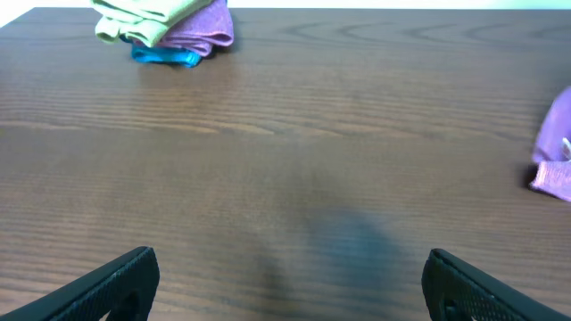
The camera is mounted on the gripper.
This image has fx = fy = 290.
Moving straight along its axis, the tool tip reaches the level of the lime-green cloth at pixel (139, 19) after 0.304m.
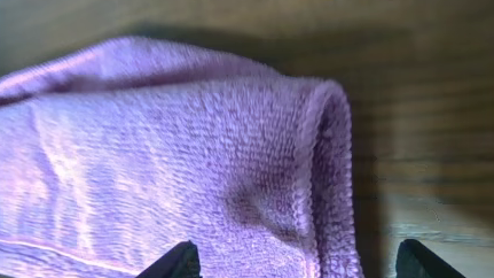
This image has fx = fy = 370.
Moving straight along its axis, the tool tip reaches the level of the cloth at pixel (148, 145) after 0.049m.
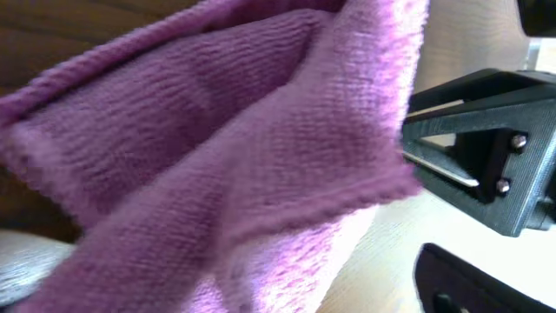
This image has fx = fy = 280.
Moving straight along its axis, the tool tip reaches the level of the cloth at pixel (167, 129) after 0.012m.
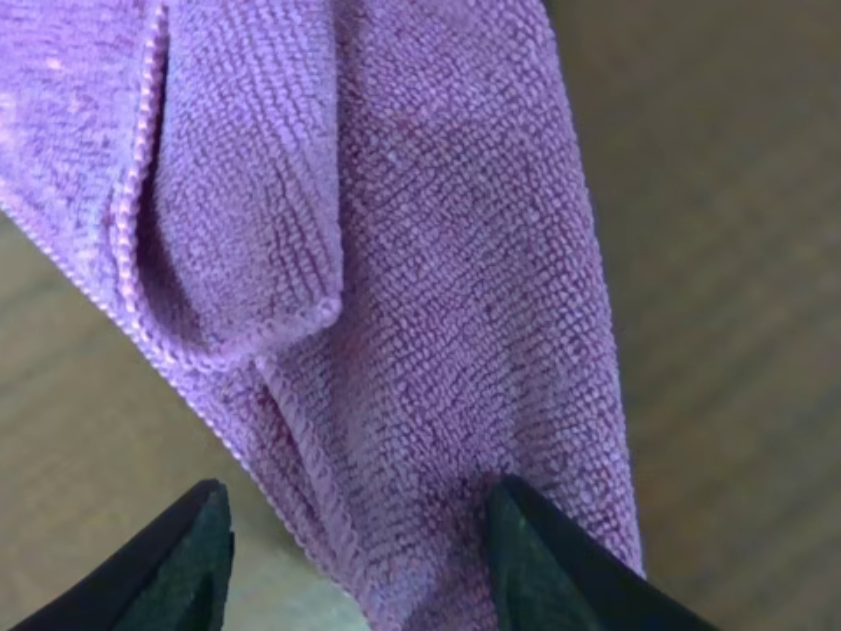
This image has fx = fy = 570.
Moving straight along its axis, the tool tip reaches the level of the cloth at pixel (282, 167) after 0.020m.
